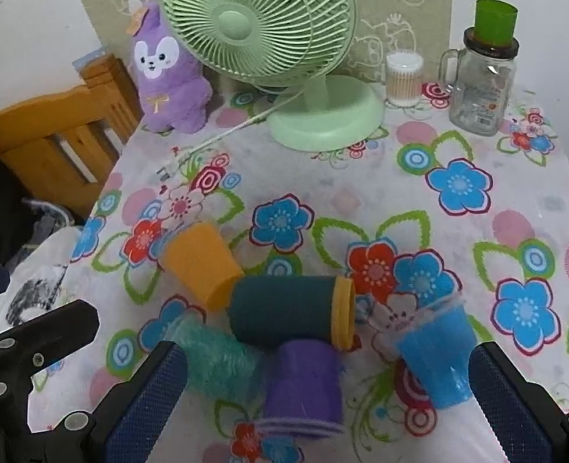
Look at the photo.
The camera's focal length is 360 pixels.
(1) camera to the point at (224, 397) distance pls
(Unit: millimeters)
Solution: Depth: 278 mm.
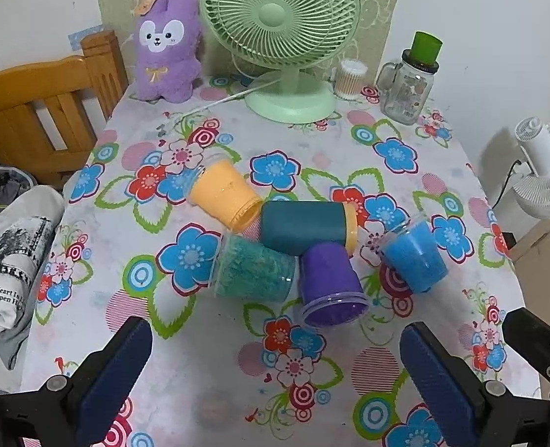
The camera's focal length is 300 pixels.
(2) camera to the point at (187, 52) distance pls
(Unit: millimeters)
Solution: Depth: 474 mm.
